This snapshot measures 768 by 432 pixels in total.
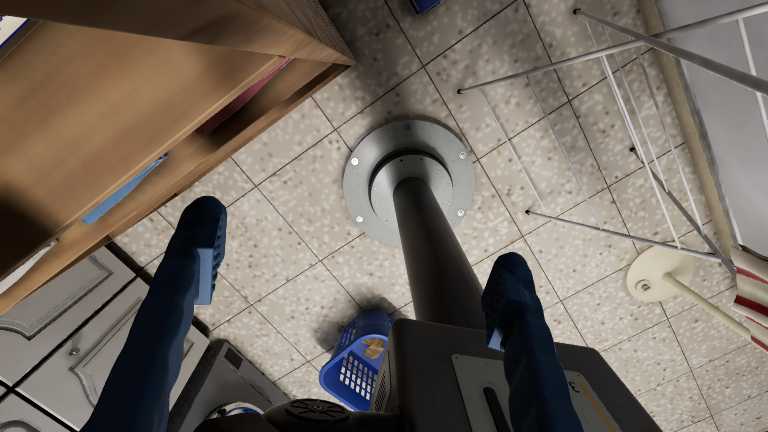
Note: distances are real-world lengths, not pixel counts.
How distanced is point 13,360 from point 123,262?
1.939 feet

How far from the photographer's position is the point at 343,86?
4.471 feet

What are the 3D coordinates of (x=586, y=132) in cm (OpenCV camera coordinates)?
(81.6, -33.6, 146.6)

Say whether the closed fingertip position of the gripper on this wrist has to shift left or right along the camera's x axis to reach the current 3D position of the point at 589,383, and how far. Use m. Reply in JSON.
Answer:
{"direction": "right", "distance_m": 0.270}

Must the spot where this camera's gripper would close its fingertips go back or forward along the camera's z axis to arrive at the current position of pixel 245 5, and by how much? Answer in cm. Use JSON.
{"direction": "back", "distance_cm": 6.3}

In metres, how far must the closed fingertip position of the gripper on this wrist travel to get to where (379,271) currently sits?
1.513

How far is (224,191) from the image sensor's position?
4.910 feet

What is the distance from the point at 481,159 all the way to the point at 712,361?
177.5cm

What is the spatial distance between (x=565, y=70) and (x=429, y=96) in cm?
52.0

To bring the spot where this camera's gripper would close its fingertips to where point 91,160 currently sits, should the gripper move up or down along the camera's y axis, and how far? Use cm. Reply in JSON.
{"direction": "up", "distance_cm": 5.6}

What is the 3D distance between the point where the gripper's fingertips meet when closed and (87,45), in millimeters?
213

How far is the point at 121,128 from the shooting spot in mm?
239

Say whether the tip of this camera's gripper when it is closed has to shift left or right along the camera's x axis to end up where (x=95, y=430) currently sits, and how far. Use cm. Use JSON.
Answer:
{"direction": "left", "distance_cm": 4.2}

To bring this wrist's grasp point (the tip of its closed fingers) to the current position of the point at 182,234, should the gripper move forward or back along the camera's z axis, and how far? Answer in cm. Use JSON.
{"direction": "back", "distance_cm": 4.0}

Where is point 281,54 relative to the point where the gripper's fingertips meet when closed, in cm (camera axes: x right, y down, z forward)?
(-5.2, -11.7, 4.7)

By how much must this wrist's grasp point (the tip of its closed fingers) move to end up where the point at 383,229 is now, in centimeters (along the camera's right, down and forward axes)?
(0.8, 3.9, 136.5)

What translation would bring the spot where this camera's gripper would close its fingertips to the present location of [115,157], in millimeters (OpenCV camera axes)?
(-171, -58, 70)

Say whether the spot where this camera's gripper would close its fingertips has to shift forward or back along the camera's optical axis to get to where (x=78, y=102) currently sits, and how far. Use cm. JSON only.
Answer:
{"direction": "forward", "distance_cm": 5.6}

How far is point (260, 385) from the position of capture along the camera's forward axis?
1.794 m

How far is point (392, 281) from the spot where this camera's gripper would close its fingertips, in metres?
1.545
